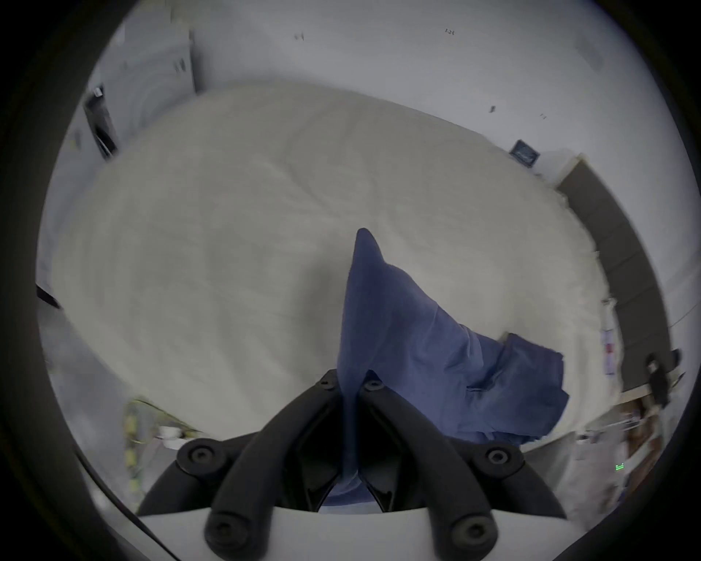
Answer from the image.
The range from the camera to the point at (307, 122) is 40 cm.
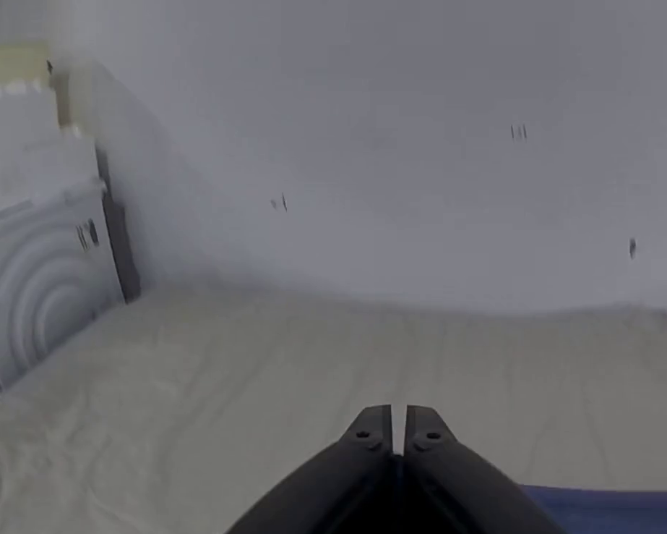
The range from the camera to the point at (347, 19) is 90 cm.
